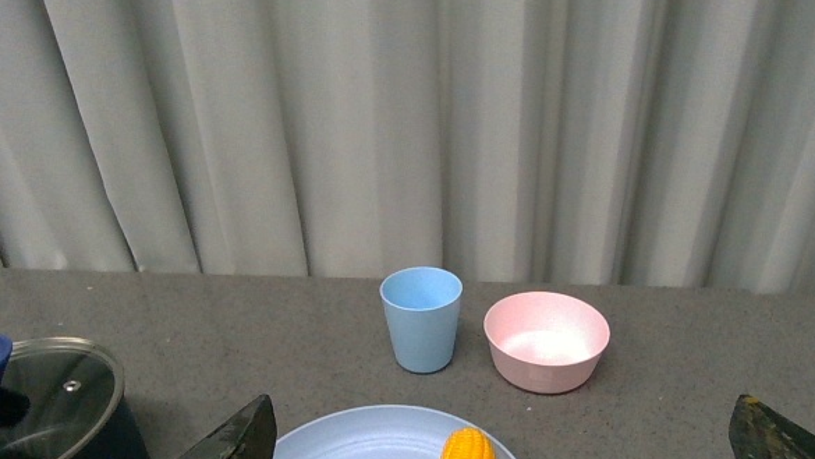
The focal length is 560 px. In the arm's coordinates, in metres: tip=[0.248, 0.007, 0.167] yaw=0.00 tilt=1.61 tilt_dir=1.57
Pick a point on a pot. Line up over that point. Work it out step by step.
Pot: at (73, 448)
Spot straight below the gripper: below the image
Error right in the image ≈ -0.257 m
Error up in the image ≈ 0.188 m
Image right, in the arm's axes = (cos(yaw), sin(yaw)) = (cos(0.00), sin(0.00)) = (1.000, 0.000)
Image up, in the arm's axes = (-sin(yaw), cos(yaw)) = (0.000, 1.000)
Move = error right · image right + error up · image up = -0.257 · (1.000, 0.000) + 0.188 · (0.000, 1.000) = (-0.257, 0.188) m
Target = tip + move = (0.248, 0.007) + (-0.257, 0.188) = (-0.009, 0.195) m
Length of the move = √((-0.257)² + 0.188²) = 0.318 m
Lined up before the move (within 0.02 m)? 0.318 ≥ 0.02, so no
